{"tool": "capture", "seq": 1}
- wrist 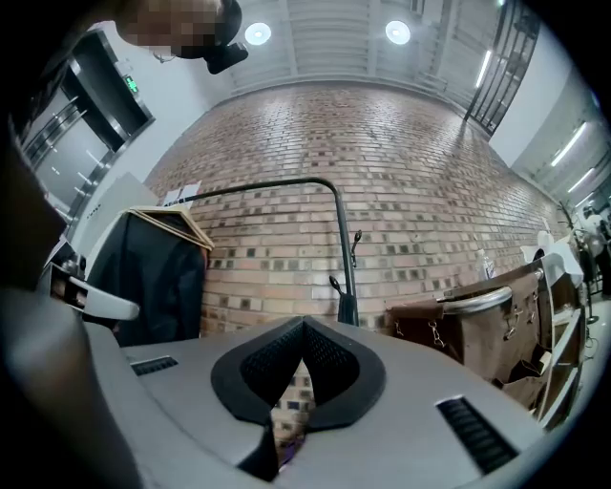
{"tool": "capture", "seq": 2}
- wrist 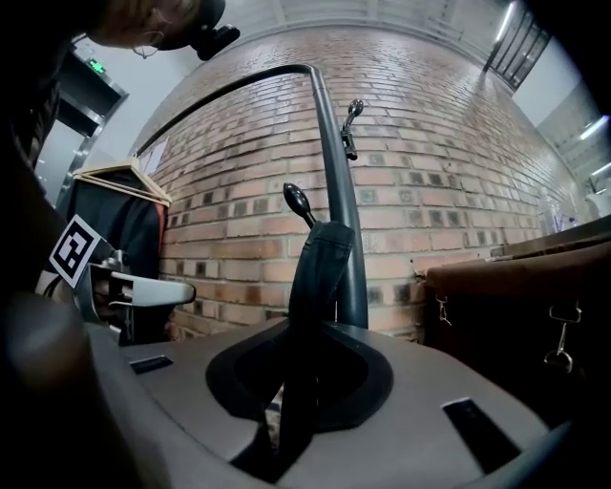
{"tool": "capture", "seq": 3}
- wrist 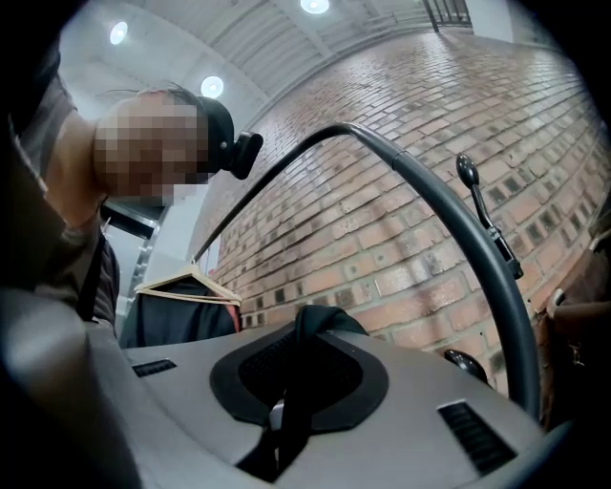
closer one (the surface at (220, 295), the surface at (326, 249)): the surface at (326, 249)
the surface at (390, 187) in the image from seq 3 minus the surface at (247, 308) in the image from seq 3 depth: -19 centimeters
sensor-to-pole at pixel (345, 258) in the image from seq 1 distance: 40 centimeters
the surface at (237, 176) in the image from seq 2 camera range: 44 centimeters
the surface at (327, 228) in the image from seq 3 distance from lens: 44 centimeters
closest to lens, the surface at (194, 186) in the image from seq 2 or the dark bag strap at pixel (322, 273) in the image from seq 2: the dark bag strap at pixel (322, 273) in the image from seq 2
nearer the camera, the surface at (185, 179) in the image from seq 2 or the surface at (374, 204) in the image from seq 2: the surface at (374, 204) in the image from seq 2
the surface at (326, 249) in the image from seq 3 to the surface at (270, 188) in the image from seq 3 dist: 56 centimeters
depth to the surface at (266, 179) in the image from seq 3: 35 centimeters
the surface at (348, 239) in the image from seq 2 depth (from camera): 11 centimeters
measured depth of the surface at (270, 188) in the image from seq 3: 79 centimeters
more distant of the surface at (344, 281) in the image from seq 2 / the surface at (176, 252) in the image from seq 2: the surface at (176, 252) in the image from seq 2
